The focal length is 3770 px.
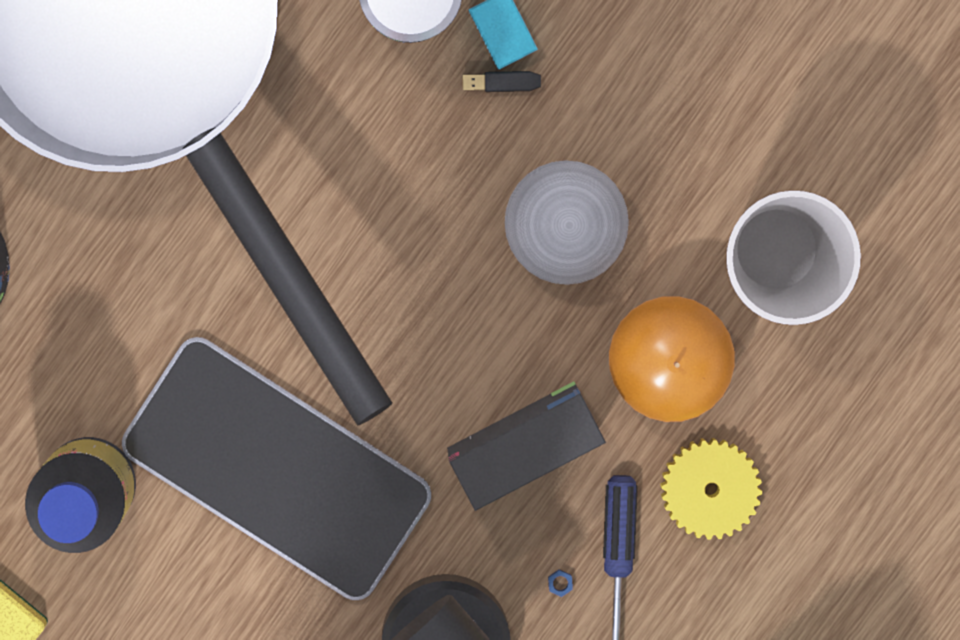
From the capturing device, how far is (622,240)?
2019 mm

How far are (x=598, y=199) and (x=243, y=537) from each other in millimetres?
275

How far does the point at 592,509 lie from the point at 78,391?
0.950 feet

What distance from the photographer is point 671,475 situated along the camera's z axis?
2.06 meters

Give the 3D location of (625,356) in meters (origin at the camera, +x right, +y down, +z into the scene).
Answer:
(0.078, 0.020, 2.017)

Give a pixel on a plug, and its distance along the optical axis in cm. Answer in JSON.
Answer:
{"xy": [503, 81], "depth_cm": 204.5}

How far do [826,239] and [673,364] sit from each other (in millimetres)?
111

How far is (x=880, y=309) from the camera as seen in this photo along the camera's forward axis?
2.07m

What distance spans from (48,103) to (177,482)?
0.22m

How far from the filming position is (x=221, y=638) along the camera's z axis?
6.808 feet

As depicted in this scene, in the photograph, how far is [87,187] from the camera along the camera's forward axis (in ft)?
6.75

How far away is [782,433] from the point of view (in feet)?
6.80

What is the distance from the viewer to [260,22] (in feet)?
6.72

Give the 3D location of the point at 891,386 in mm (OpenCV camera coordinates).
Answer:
(226, 37, 2073)

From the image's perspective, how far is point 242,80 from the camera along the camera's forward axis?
6.725 ft

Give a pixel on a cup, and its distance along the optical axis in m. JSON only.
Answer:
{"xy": [793, 257], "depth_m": 2.063}

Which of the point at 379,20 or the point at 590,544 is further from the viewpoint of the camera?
the point at 590,544
